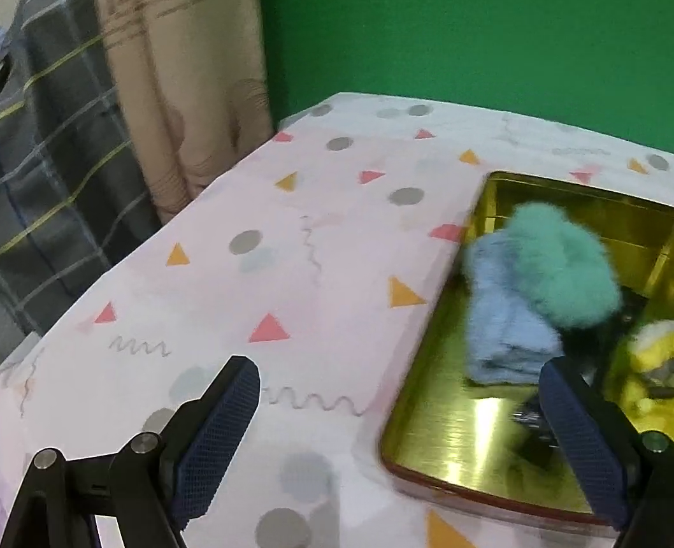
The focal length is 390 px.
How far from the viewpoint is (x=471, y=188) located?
0.348m

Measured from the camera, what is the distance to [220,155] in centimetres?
52.2

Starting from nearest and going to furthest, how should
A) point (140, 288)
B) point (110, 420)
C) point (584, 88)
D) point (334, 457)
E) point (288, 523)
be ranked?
point (288, 523), point (334, 457), point (110, 420), point (140, 288), point (584, 88)

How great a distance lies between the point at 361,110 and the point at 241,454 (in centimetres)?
45.2

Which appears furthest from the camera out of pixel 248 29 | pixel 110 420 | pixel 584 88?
pixel 248 29

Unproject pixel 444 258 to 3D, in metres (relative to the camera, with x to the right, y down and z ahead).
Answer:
(0.083, -0.012, 0.295)

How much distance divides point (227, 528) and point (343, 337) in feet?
0.484

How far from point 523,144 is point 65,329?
20.53 inches

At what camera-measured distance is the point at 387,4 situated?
1.469ft

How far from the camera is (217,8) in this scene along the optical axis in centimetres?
41.6

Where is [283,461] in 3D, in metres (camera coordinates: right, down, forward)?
(-0.034, 0.109, 0.211)

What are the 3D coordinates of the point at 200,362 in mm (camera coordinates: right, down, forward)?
(-100, 64, 269)

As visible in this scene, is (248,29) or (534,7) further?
(248,29)

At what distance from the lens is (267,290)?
1.004 feet

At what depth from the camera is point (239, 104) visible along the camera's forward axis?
0.566 metres

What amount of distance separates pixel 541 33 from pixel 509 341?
15.29 inches

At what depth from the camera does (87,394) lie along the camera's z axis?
0.861 ft

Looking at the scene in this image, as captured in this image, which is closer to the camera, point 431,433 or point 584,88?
point 431,433

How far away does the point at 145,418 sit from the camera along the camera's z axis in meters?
0.243

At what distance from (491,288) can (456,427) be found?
8.8 cm

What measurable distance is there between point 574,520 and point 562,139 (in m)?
0.409

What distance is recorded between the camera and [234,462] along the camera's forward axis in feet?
0.704

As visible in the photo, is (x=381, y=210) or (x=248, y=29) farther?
(x=248, y=29)
